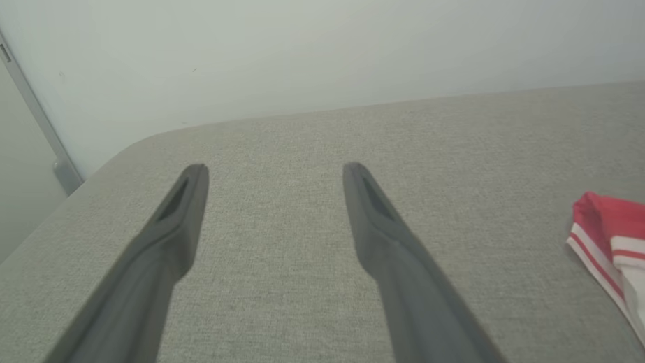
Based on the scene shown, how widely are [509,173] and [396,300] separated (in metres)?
0.272

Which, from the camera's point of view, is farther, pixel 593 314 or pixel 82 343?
pixel 593 314

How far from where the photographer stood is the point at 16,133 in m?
0.669

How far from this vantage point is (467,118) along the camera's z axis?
398mm

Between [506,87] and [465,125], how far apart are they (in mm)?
311

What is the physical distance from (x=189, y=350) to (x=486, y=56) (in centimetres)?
61.3

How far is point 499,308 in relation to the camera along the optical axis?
0.216 meters

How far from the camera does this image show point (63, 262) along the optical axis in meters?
0.300

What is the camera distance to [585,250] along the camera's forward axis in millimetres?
228

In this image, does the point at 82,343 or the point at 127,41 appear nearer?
the point at 82,343

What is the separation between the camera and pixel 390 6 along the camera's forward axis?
1.810 ft

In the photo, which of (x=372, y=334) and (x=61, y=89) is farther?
(x=61, y=89)

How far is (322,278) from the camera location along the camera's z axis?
24.6 centimetres

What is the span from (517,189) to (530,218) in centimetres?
3.2

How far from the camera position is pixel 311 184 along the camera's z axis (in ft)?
1.082

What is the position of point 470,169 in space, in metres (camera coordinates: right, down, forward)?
(0.130, -0.011, 0.315)

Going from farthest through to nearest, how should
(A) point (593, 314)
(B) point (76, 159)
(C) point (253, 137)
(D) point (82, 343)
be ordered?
1. (B) point (76, 159)
2. (C) point (253, 137)
3. (A) point (593, 314)
4. (D) point (82, 343)

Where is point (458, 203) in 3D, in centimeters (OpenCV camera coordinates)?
(10.7, 1.7, 28.4)

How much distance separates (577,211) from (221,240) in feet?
0.846

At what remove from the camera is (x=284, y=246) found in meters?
0.272

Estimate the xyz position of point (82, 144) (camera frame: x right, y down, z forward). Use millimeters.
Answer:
(-590, -89, 776)

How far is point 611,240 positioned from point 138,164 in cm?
47.7

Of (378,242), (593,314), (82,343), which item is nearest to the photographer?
(82,343)
